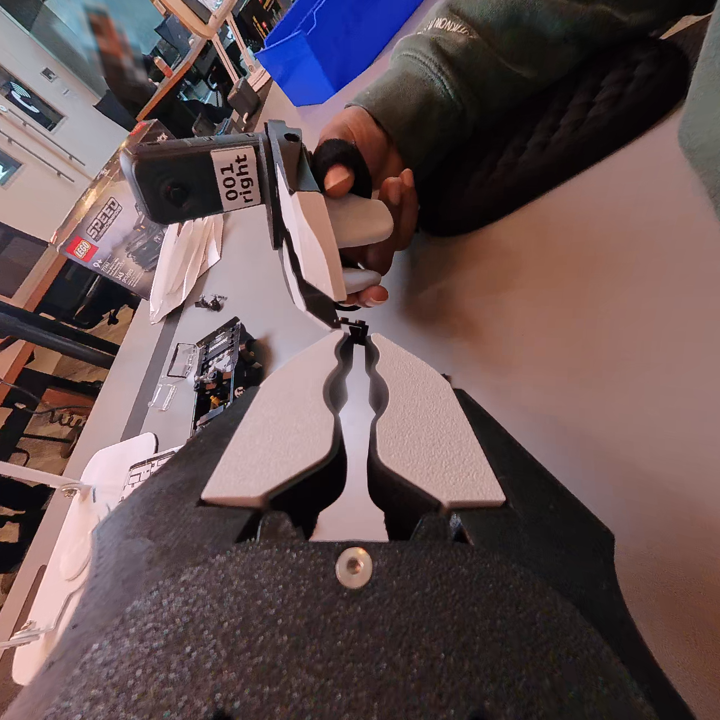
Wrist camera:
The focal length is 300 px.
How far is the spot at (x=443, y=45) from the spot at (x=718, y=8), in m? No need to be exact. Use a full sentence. The segment joining the spot at (x=443, y=45) and the spot at (x=718, y=8) has a length of 0.14 m.
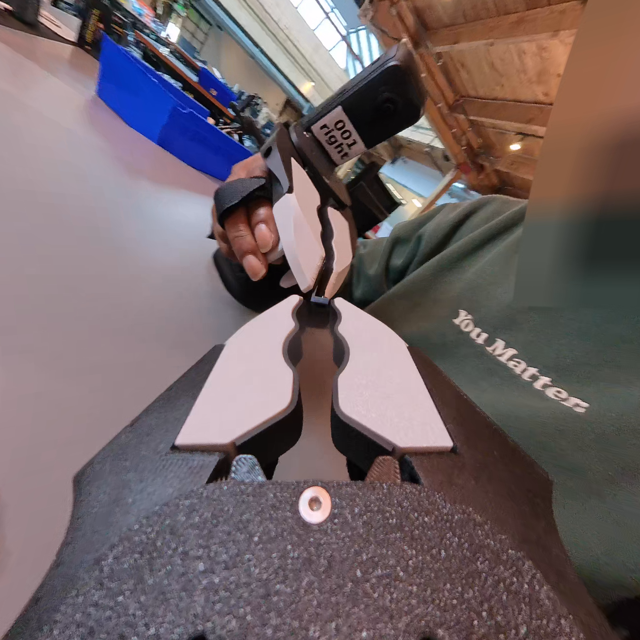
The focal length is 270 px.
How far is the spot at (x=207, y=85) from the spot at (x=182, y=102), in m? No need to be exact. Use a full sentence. The segment joining the spot at (x=207, y=85) and the spot at (x=182, y=102) has a length of 2.09 m.
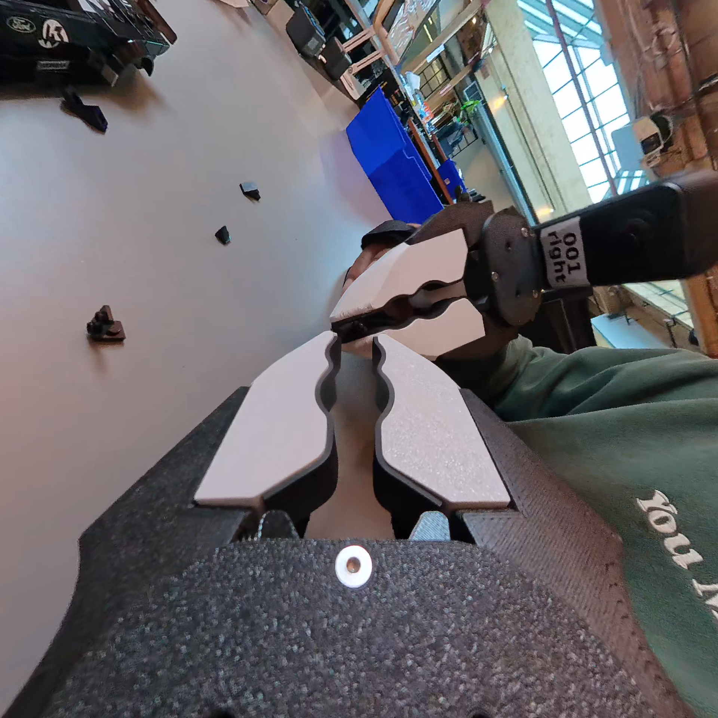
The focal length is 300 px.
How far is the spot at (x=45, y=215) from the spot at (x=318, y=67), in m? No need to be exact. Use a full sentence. The segment joining the spot at (x=45, y=215) and the spot at (x=318, y=67) has a length of 0.88 m.
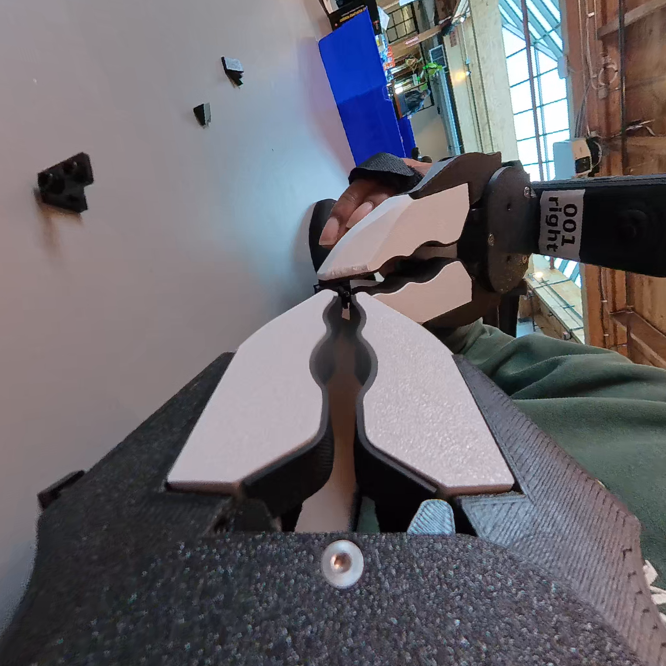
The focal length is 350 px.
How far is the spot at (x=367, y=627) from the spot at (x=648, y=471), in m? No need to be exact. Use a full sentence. The segment joining the spot at (x=367, y=627) and the spot at (x=648, y=471) has a length of 0.29 m.
